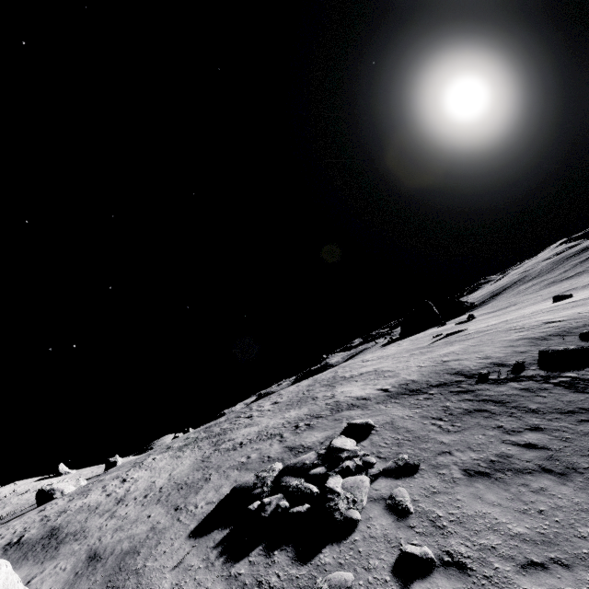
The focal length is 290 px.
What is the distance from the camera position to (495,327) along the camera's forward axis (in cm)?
2653

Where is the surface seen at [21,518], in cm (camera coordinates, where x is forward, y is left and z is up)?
(1792, 1661, -1364)

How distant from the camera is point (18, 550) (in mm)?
12867

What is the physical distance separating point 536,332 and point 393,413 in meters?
11.8

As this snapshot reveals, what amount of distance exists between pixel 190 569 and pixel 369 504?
5.06 metres

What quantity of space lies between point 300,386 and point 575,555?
1126 inches

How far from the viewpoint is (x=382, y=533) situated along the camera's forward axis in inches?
281

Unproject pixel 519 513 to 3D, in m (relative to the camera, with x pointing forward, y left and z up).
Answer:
(6.62, -5.06, -4.94)

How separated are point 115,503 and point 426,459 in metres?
15.3

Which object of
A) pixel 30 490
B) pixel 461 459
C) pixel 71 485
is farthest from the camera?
pixel 30 490

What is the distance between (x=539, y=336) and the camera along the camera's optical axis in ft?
57.2

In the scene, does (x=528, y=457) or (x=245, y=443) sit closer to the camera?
(x=528, y=457)

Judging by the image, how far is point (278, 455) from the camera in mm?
13258

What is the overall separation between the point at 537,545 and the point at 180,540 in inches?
364

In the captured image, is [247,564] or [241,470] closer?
[247,564]

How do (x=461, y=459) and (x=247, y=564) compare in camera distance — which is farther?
(x=461, y=459)

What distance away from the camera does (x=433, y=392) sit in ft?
49.2

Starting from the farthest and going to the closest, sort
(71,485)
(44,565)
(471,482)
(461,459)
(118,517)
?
(71,485) > (118,517) > (44,565) > (461,459) > (471,482)

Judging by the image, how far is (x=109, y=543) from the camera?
10.3 meters

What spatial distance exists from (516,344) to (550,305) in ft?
71.0

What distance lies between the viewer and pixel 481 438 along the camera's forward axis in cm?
982

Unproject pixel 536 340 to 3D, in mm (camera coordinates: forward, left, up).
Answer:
(16969, -13920, -2678)

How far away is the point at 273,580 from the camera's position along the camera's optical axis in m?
6.72
